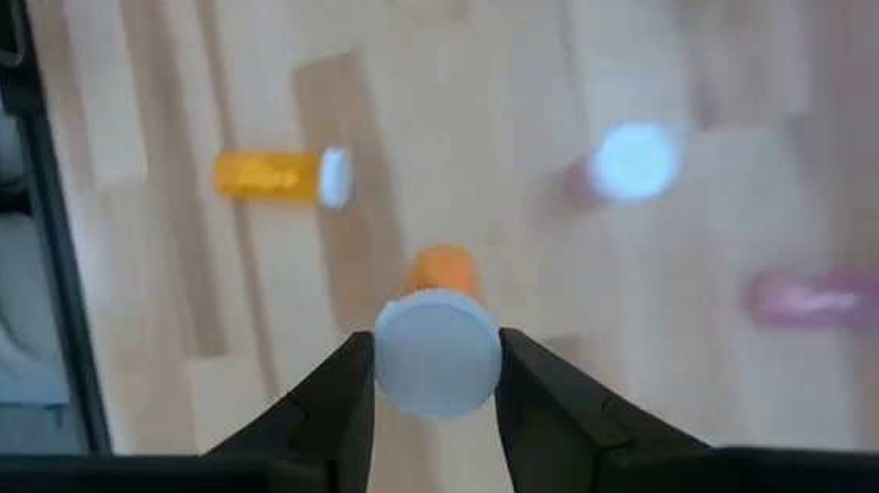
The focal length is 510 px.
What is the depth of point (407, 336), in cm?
10.2
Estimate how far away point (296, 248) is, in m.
0.258
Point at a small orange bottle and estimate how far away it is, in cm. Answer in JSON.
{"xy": [441, 273], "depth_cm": 14.7}
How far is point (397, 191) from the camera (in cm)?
24.7
